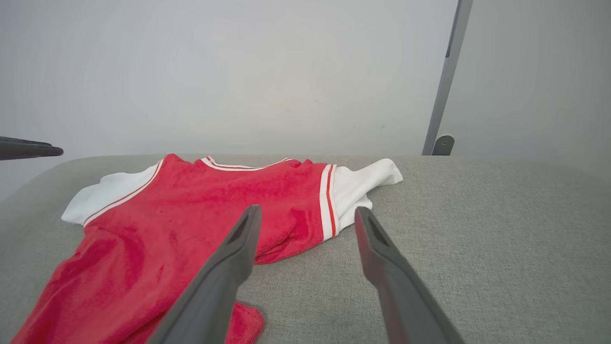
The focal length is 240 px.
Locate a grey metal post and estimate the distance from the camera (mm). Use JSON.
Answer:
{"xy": [444, 96], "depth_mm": 491}

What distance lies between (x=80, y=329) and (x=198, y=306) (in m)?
0.25

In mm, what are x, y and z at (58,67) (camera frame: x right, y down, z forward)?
(-591, -248, 538)

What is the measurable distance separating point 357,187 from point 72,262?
0.34 meters

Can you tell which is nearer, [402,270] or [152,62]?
[402,270]

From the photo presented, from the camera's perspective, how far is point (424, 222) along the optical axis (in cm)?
26.6

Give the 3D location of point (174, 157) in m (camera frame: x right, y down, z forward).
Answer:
(-0.216, -0.021, 0.393)

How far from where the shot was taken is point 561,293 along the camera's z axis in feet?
0.64

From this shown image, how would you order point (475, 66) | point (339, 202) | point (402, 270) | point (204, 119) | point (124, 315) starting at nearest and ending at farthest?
point (402, 270)
point (124, 315)
point (339, 202)
point (475, 66)
point (204, 119)

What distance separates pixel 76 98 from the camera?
0.60 m

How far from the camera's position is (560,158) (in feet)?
1.79

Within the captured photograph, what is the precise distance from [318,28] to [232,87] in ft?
0.74

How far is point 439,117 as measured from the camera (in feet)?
1.71

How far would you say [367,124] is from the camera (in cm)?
53.9

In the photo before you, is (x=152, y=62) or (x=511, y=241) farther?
(x=152, y=62)

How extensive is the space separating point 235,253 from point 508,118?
66.1 cm

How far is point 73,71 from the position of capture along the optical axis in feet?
1.79

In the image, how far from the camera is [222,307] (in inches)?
2.76

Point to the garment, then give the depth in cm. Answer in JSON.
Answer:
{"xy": [191, 215], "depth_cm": 30.0}
